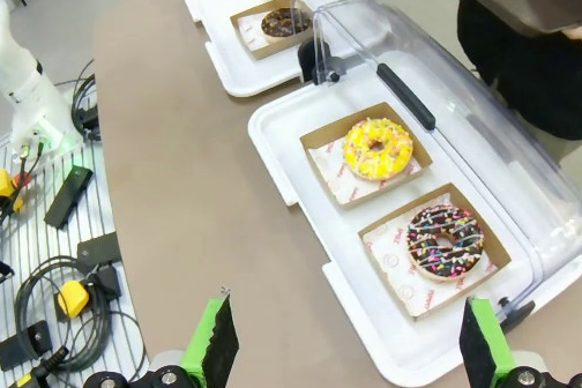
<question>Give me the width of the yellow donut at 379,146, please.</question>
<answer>About 4 in across.</answer>
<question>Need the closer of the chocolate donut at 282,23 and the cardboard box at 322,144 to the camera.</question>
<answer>Should be the cardboard box.</answer>
